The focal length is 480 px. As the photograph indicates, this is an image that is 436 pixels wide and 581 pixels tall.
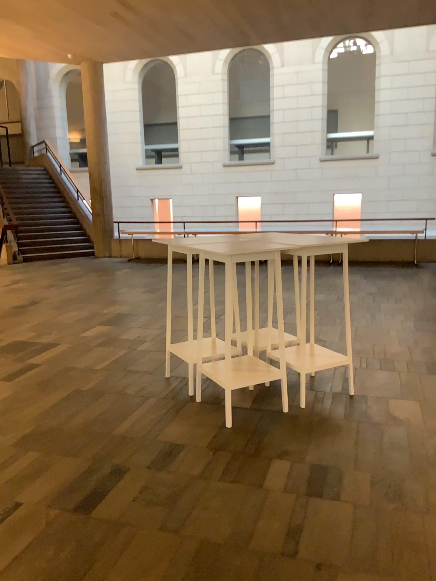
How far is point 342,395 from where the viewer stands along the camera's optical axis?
3631 millimetres

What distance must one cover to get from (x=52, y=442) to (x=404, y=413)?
91.9 inches

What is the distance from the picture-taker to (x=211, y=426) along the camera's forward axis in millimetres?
3230

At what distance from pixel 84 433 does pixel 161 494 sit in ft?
2.90

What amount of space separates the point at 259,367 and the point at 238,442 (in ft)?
2.02

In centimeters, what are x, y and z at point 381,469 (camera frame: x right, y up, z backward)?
(90, -102, -264)

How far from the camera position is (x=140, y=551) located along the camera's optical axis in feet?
6.82

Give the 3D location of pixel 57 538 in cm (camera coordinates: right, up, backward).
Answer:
(-72, -114, -216)

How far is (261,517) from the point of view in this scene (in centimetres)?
228

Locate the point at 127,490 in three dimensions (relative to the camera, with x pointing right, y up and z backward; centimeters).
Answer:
(-47, -107, -251)

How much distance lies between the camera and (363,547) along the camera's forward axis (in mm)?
2082

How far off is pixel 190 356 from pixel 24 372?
1.61 metres

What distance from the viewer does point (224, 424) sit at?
10.4 ft

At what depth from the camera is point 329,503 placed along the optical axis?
237 cm

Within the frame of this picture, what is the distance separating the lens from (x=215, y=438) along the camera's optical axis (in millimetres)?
3076

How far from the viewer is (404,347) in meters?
4.57

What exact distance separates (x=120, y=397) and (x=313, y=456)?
1.57 metres
